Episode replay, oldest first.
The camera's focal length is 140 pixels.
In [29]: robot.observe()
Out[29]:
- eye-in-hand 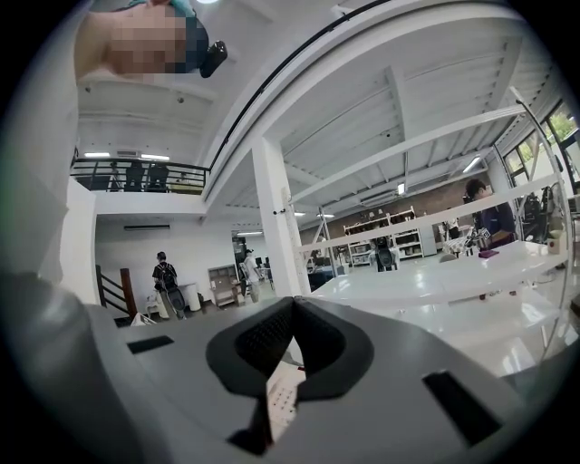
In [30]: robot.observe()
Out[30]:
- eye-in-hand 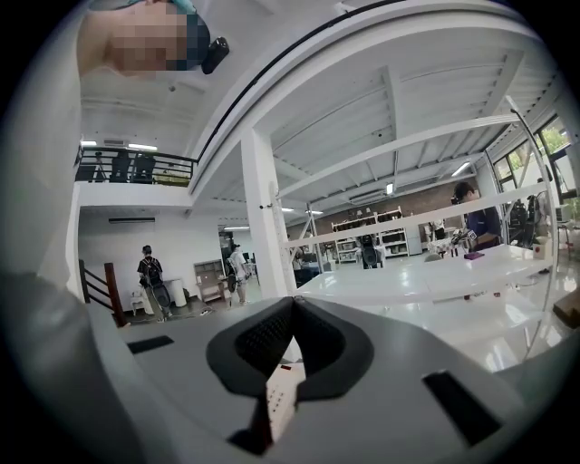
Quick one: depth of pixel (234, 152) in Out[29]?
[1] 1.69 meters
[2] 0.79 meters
1
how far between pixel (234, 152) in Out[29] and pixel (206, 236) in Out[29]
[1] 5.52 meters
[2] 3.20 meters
2
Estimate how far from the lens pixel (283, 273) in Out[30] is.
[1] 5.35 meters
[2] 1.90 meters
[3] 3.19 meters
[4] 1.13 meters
4
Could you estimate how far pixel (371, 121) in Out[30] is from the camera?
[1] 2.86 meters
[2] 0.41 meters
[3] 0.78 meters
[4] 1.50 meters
4
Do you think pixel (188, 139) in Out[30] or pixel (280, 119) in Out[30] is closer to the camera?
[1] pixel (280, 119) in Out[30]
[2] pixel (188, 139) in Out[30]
1
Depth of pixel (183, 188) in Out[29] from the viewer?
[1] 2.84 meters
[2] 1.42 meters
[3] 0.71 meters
1
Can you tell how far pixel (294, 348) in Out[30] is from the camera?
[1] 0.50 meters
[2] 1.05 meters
2
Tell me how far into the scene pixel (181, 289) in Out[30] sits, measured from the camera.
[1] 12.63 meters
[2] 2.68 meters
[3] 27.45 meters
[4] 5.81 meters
2
